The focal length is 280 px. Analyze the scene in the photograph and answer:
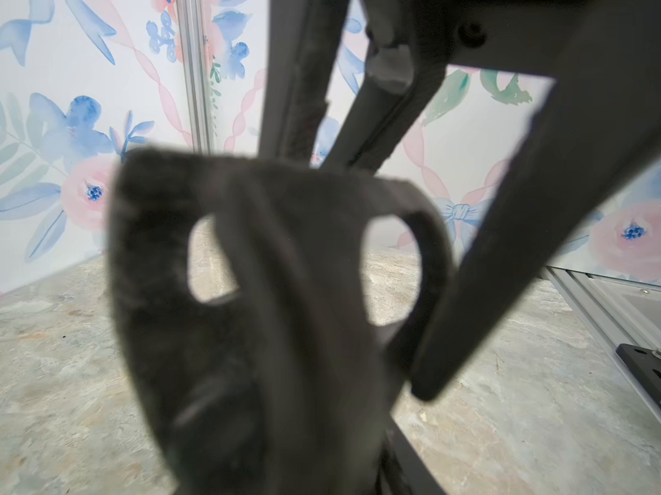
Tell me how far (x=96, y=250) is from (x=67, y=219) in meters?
0.067

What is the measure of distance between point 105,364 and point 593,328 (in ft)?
1.887

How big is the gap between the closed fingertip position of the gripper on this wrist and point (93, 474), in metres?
0.206

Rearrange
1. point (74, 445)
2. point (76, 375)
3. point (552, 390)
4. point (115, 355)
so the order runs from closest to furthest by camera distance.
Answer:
point (74, 445) < point (76, 375) < point (115, 355) < point (552, 390)

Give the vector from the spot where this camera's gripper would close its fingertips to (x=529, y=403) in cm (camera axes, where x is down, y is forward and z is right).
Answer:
(8.5, 17.9, 19.3)

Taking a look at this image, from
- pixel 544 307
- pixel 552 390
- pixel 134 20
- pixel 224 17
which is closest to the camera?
pixel 552 390

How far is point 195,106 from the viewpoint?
0.600 metres

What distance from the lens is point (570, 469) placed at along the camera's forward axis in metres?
0.225

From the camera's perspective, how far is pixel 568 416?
0.265 m

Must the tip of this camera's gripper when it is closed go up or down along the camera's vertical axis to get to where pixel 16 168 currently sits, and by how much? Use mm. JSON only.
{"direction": "up", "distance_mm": 152}

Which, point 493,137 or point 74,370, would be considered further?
point 493,137

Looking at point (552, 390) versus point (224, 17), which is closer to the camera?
point (552, 390)

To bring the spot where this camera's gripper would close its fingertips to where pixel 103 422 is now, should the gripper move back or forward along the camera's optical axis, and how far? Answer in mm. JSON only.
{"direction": "forward", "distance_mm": 116}

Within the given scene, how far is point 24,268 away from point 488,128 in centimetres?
73.8

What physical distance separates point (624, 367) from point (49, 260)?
2.500ft

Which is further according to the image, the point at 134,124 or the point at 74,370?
the point at 134,124

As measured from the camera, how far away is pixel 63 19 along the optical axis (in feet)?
1.196

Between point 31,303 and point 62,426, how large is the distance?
21.0 cm

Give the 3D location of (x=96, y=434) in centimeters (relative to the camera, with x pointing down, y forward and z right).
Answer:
(13.8, 20.2, -18.5)

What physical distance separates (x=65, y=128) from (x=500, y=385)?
0.647 meters

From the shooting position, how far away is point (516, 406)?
0.268 m

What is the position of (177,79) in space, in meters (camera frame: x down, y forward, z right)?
(-0.330, 0.562, -0.323)

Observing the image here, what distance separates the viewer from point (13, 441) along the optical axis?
19.0cm

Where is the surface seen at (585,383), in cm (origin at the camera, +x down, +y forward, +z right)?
(13.0, 30.1, 25.7)

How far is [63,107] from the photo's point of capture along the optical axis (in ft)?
1.254

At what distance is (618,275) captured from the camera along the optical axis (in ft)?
1.680

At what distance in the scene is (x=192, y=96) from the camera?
1.941ft
